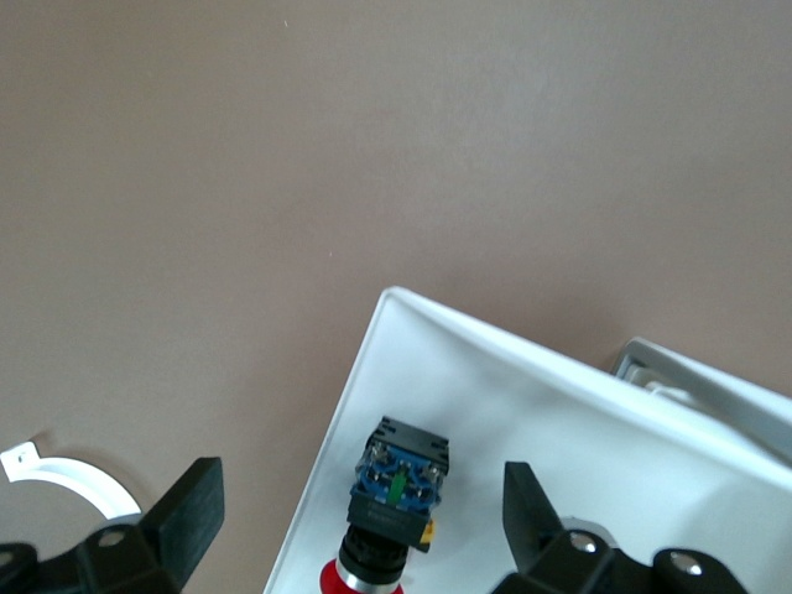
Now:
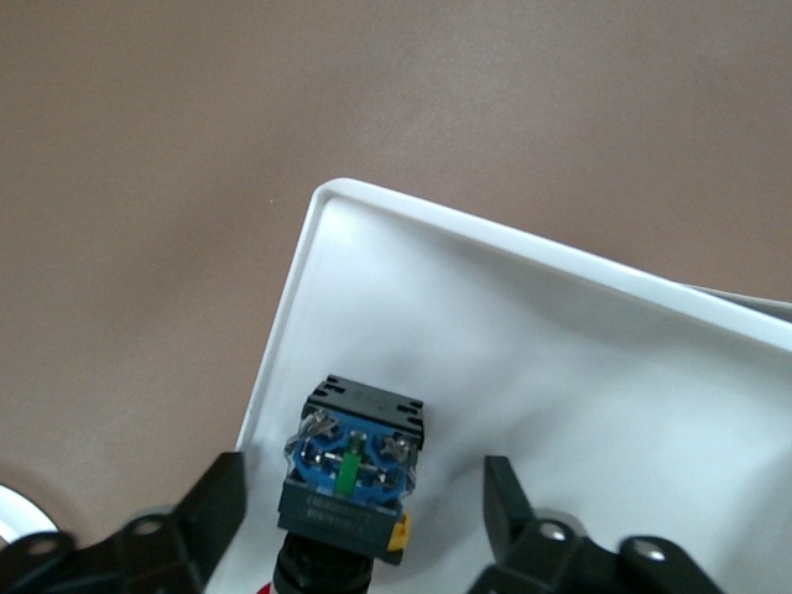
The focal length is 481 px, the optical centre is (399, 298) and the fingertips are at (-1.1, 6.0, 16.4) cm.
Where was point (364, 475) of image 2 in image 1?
[407, 490]
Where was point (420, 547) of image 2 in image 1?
[442, 541]
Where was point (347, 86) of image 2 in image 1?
[398, 164]
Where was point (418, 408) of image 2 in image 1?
[446, 445]
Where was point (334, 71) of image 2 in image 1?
[388, 152]
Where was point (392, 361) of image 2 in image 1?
[429, 411]
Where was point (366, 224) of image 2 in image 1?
[416, 317]
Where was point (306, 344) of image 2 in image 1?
[368, 395]
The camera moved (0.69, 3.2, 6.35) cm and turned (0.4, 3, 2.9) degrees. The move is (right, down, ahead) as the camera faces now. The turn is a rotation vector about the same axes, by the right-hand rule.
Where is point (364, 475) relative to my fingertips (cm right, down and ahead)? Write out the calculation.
Same point in image 1: (407, 490)
Lens distortion: small
Without the rotation = (407, 490) rotated by (-0.4, -3, -2.9) degrees = (392, 494)
Shift in x = 392 - 364 = 28 px
Pixels from centre = 392 - 399 = -7 px
Depth = (focal length * move right - pixels from centre * move ahead) / shift = (481 * 0.69 - (-7) * 6.35) / 28 = (331.89 - (-44.45)) / 28 = 376.34 / 28 = 13.4 cm
Right of the camera = (x - centre x) * depth / focal length = (364 - 399) * 13.4 / 481 = -1.0 cm
Down from the camera = (y - centre y) * depth / focal length = (475 - 298) * 13.4 / 481 = 4.9 cm
Offset = (right, down, depth) - fingertips = (-1.0, 4.9, 13.4) - (-1.1, 6.0, 16.4) = (0.1, -1.1, -3.0) cm
Between the fingers? maybe
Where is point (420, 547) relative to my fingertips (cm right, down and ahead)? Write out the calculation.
Same point in image 1: (442, 541)
Lens distortion: small
Without the rotation = (442, 541) rotated by (-0.4, -3, -2.9) degrees = (429, 542)
Shift in x = 429 - 420 = 9 px, too small to triangulate
Depth by eye ≈ 17.1 cm
Right of the camera = (x - centre x) * depth / focal length = (420 - 399) * 17.1 / 481 = 0.7 cm
Down from the camera = (y - centre y) * depth / focal length = (547 - 298) * 17.1 / 481 = 8.9 cm
Offset = (right, down, depth) - fingertips = (0.7, 8.9, 17.1) - (-1.1, 6.0, 16.4) = (1.8, 2.9, 0.7) cm
Between the fingers? no
